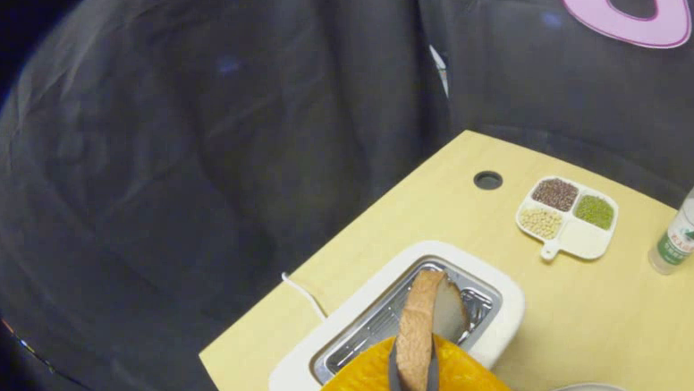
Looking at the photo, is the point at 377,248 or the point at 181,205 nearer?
the point at 377,248

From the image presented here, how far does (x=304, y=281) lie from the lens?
0.467m

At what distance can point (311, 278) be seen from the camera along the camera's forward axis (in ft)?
1.529

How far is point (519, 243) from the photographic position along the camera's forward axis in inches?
14.71

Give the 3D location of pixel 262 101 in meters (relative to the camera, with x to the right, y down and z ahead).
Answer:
(-0.190, -0.230, 0.586)

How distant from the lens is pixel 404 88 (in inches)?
26.25

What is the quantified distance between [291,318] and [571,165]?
2.022ft

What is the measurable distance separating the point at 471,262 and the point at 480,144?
19.56 inches

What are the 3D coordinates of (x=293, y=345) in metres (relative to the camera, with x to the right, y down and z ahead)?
(-0.092, 0.246, 0.376)

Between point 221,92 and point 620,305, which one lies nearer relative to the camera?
point 620,305

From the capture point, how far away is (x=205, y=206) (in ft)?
1.970

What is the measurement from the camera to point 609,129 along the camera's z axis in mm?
406

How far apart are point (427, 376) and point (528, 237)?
37.5cm

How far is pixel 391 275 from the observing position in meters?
0.232

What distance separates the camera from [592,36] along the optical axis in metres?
0.316

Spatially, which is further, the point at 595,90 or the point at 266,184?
the point at 266,184

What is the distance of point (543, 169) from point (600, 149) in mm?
166

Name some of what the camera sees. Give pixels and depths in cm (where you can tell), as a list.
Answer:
- water bottle (692, 221)
- white toaster (504, 314): 16.0 cm
- pale wooden table (598, 322): 22.9 cm
- divided white dish (584, 242): 31.2 cm
